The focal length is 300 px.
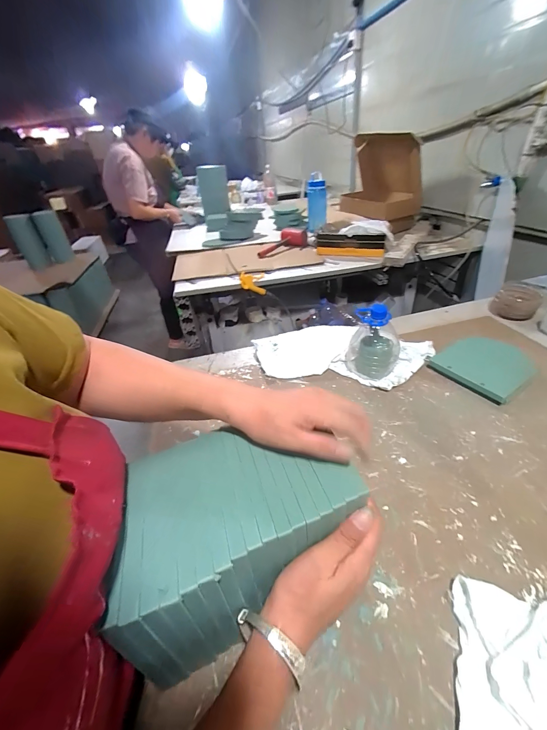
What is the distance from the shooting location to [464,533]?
358mm

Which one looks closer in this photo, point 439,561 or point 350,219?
point 439,561

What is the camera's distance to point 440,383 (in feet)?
1.902

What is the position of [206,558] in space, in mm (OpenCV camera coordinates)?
(-47, 138, 227)

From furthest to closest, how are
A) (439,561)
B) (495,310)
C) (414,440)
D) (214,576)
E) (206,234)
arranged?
(206,234) > (495,310) > (414,440) > (439,561) > (214,576)

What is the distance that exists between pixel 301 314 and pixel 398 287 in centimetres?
61.0

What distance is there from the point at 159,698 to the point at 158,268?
2.101m

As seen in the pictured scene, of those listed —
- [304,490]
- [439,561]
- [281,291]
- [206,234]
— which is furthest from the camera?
[206,234]

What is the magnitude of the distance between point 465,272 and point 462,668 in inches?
59.38

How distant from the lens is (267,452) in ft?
0.980

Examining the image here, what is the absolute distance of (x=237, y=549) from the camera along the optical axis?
230mm

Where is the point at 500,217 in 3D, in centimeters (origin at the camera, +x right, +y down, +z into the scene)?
(94.7, -62.0, 118.0)

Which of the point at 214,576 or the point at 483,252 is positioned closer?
the point at 214,576

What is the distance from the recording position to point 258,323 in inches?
66.89

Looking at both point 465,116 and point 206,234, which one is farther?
point 206,234

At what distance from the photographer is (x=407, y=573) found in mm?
333

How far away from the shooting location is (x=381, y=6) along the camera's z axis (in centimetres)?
146.2

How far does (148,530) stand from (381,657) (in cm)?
24.5

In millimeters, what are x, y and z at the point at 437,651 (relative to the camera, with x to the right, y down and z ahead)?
(153, 264, 281)

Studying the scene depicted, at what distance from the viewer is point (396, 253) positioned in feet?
4.059

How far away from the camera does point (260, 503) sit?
259 millimetres

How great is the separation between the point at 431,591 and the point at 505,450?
0.813 ft

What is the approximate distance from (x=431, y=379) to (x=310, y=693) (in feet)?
1.636
